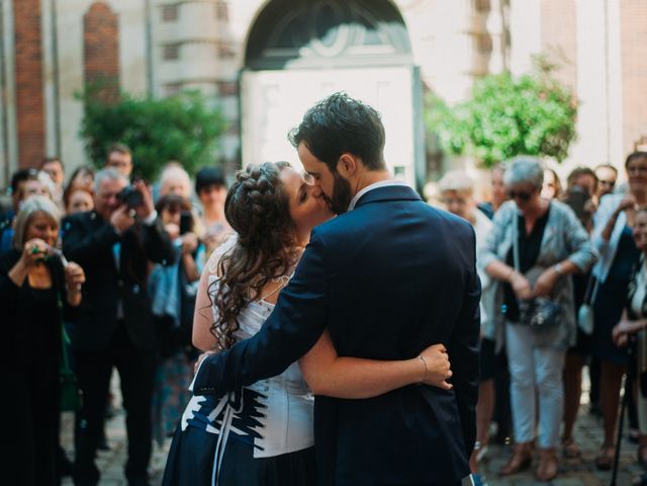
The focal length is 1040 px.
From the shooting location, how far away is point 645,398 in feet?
21.7

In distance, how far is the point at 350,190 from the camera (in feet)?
10.2

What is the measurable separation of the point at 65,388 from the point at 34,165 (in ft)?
35.2

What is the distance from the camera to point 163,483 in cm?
365

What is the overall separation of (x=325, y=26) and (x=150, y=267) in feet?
30.1

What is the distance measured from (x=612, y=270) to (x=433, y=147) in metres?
8.00

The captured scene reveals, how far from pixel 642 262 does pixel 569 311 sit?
64cm

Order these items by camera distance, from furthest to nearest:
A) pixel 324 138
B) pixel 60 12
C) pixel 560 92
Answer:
pixel 60 12 → pixel 560 92 → pixel 324 138

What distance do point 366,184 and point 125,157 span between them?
252 inches

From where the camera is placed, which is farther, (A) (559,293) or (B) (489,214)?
(B) (489,214)

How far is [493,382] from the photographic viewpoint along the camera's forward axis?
7.44 metres

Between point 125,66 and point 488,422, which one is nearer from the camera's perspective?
point 488,422

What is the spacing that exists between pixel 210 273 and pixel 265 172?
0.40 metres

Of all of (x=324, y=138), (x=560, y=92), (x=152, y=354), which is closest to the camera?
(x=324, y=138)

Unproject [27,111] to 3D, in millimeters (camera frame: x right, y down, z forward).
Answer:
(-4585, -2030, 16172)

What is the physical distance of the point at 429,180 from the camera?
1519 centimetres

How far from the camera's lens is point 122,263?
663 cm

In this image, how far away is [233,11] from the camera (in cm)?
1523

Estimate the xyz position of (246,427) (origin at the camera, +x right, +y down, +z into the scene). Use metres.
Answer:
(-0.26, 0.61, 3.47)

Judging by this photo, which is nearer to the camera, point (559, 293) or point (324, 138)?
point (324, 138)

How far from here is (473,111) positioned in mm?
13016

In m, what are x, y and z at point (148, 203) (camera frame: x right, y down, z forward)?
(-1.10, -0.25, 6.55)

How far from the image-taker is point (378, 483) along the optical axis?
3.00 m
